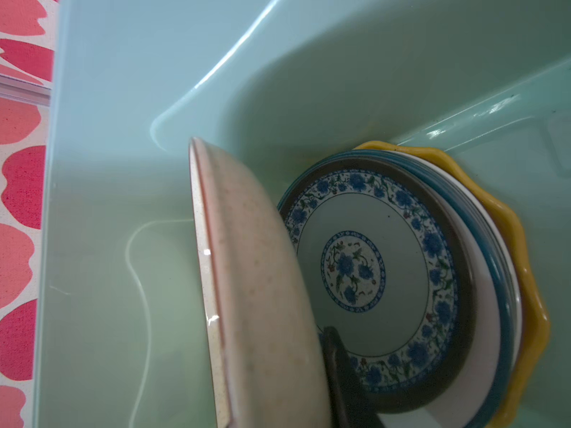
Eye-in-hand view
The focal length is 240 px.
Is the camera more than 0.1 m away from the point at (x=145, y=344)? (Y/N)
Y
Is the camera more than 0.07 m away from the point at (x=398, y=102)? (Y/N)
Y
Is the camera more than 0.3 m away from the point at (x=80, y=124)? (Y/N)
N
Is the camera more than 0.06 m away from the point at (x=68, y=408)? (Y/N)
Y
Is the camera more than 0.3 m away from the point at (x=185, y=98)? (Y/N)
N
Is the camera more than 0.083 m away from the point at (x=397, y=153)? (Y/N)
Y
